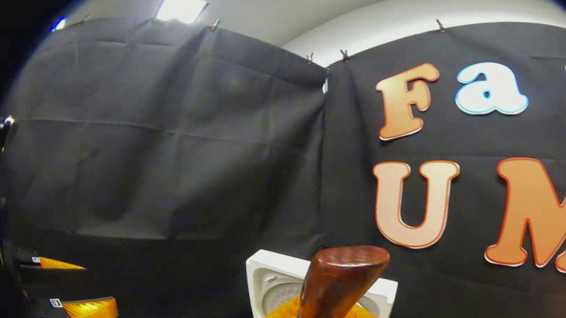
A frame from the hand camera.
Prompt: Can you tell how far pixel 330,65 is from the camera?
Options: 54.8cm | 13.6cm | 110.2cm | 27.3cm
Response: 110.2cm

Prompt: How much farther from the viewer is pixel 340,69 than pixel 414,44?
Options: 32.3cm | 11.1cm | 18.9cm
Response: 32.3cm

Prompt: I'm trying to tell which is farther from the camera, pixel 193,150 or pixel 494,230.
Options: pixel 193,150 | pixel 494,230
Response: pixel 193,150

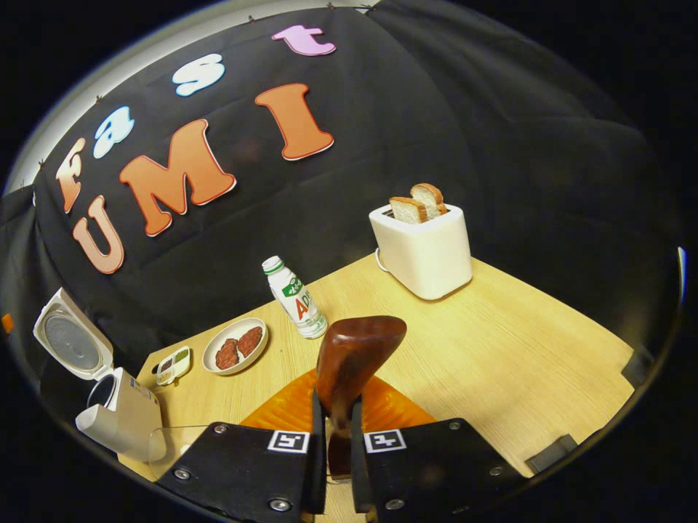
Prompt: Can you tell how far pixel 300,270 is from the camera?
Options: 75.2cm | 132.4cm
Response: 75.2cm

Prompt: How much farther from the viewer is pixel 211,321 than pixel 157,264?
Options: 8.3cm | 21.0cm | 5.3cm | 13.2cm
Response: 13.2cm

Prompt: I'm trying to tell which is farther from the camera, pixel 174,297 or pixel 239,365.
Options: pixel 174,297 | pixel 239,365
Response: pixel 174,297

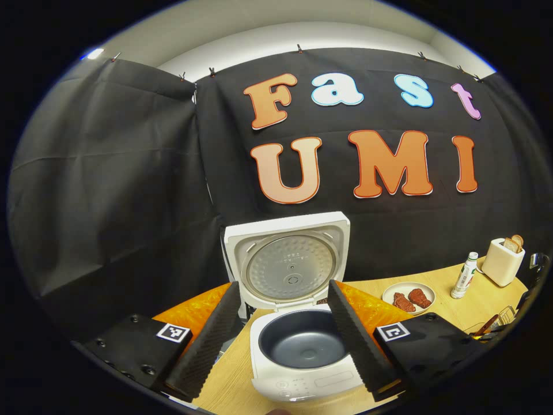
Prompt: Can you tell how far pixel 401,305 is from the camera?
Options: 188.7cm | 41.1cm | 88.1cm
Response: 41.1cm

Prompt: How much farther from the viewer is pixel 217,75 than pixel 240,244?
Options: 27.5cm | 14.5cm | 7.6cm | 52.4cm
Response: 52.4cm

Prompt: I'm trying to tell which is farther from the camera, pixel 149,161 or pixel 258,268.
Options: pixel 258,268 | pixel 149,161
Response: pixel 149,161

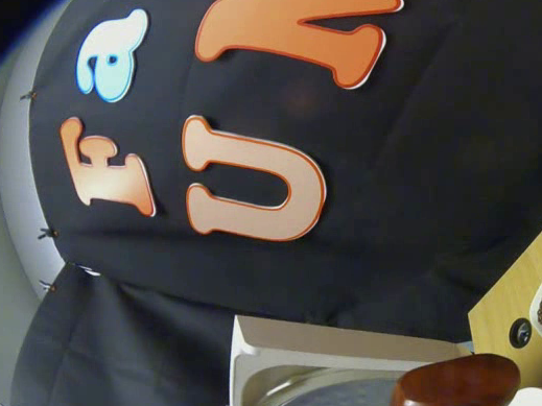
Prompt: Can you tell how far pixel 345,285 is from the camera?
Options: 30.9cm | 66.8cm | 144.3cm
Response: 66.8cm

